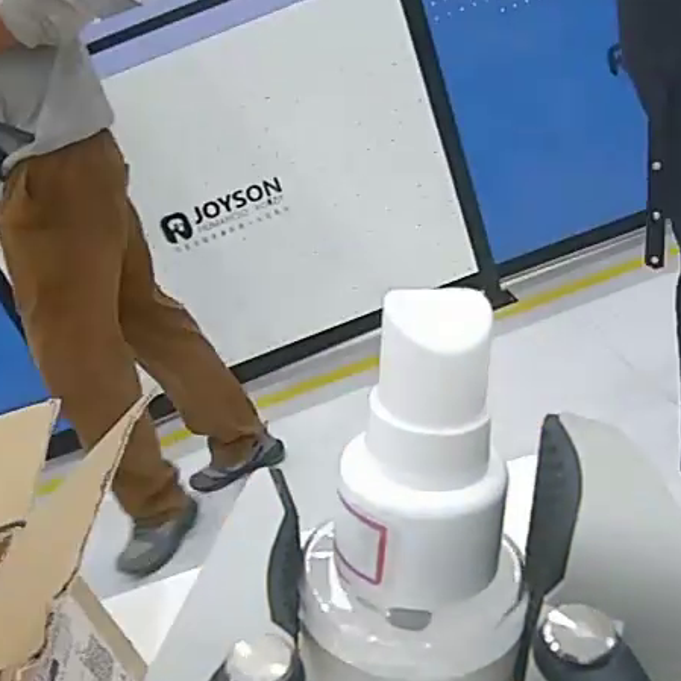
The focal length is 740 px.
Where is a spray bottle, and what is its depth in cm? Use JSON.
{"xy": [413, 595], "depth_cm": 10.3}
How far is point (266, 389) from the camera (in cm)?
259.7
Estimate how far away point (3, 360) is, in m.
2.384
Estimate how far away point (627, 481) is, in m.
0.103
